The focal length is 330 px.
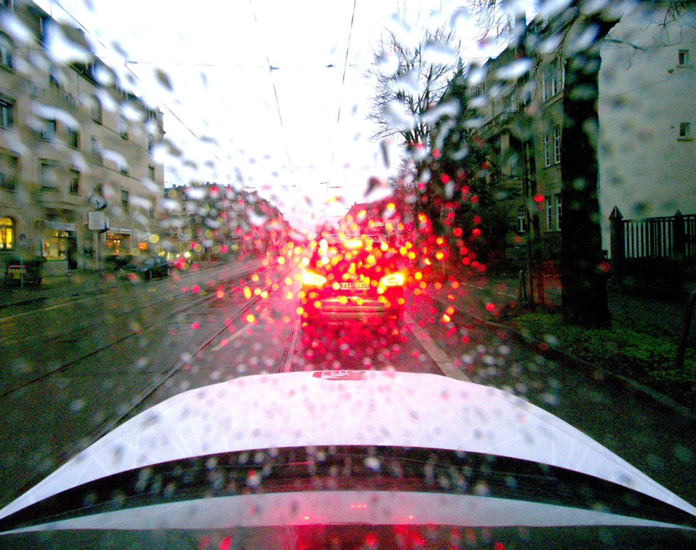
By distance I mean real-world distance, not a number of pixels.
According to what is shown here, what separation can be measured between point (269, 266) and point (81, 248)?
24.9 m

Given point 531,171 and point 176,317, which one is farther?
point 176,317

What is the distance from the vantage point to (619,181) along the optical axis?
57.1 ft

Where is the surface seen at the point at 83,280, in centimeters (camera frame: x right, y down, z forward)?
(-1538, 28, 1846)

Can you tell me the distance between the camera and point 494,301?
9298 mm

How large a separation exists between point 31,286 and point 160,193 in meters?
23.4

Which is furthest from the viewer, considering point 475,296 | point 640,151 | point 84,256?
point 84,256

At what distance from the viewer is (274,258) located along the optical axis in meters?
46.8

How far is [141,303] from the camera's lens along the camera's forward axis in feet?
32.1

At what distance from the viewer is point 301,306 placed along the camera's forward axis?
5.39 meters

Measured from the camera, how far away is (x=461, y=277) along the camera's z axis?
15.2 metres

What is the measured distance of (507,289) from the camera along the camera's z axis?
11.2 meters

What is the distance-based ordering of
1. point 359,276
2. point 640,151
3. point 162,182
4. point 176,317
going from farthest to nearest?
1. point 162,182
2. point 640,151
3. point 176,317
4. point 359,276

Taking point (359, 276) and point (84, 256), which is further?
point (84, 256)

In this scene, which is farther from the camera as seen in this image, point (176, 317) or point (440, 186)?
point (440, 186)

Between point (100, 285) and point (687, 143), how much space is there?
32.2 metres

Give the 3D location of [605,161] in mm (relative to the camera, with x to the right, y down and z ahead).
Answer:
(13463, -5914, 17248)

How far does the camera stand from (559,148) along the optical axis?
5.83 m

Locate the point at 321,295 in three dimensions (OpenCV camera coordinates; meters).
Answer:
(-0.43, 0.32, 5.30)

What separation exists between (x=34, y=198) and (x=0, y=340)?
19372mm

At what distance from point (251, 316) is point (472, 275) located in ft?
38.8

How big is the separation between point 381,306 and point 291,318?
145 cm

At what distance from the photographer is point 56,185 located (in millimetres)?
19908
